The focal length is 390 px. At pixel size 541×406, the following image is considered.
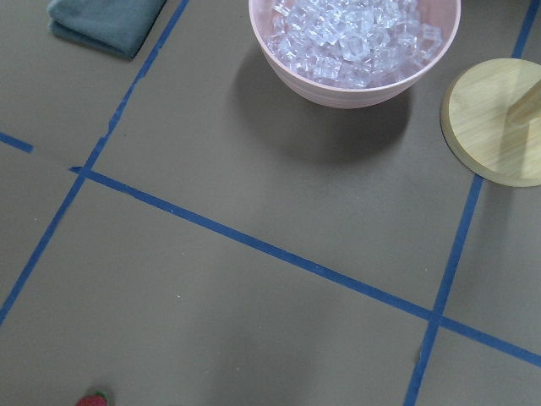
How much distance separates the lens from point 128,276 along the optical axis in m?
0.40

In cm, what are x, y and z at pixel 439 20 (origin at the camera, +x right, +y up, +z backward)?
(16.6, 17.9, -38.7)

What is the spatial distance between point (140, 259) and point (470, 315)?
13.18 inches

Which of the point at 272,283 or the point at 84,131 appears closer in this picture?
the point at 272,283

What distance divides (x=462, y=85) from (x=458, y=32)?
81 mm

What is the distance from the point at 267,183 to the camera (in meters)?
0.42

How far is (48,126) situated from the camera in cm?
45.6

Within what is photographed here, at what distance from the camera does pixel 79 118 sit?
457mm

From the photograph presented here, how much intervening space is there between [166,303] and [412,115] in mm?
334

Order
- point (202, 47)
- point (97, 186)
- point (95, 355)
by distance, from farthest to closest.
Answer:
point (202, 47)
point (97, 186)
point (95, 355)

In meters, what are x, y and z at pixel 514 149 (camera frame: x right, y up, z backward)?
(0.256, 0.055, -0.411)

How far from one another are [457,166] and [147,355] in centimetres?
37.5

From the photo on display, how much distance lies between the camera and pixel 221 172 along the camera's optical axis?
0.43 meters

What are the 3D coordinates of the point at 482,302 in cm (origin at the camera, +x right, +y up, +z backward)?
(20.6, -9.8, -38.2)

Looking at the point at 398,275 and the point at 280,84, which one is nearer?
the point at 398,275

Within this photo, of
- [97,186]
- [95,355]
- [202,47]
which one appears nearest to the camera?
[95,355]

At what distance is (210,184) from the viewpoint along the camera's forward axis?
42.7 cm

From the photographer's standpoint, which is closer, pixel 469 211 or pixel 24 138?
pixel 469 211

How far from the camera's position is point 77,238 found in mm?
418

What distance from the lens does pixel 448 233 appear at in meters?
0.40

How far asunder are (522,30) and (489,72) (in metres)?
0.09

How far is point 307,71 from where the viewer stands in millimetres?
397

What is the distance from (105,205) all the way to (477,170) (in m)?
0.40
